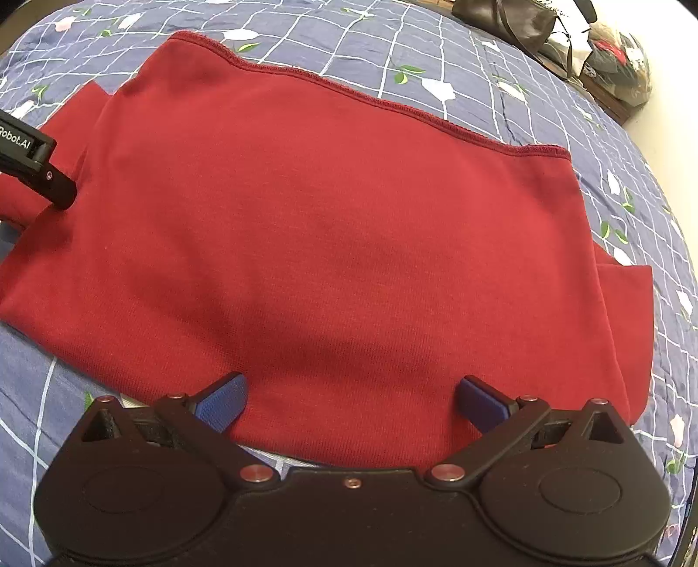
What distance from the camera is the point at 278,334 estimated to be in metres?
0.146

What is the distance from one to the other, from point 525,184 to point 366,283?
0.179m

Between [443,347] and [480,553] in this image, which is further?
[443,347]

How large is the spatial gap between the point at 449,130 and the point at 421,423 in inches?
8.80

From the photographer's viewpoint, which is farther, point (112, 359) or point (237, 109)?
point (237, 109)

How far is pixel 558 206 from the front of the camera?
0.719ft

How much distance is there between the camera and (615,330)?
18.9 cm

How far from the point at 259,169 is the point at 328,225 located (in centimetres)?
5.5

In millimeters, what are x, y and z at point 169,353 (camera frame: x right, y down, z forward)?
(-82, 24, 128)

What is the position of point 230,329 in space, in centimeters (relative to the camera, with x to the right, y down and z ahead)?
(-5.7, 1.3, 14.2)

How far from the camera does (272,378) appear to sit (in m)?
0.138

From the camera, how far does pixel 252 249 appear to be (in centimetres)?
15.5

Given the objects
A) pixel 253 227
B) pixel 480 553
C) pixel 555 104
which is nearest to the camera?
pixel 480 553

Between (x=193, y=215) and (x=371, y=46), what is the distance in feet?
1.109

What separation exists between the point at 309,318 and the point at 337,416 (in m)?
0.047

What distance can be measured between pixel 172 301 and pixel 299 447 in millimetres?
90

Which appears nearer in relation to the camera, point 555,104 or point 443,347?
point 443,347

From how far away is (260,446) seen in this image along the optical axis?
0.418ft

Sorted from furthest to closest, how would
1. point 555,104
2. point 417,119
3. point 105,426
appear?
point 555,104 → point 417,119 → point 105,426

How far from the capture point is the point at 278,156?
176 millimetres

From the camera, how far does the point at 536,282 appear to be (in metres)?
0.189

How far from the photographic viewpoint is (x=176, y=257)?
0.148 metres

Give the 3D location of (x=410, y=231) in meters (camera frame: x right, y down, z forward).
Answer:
(0.032, -0.039, 0.176)
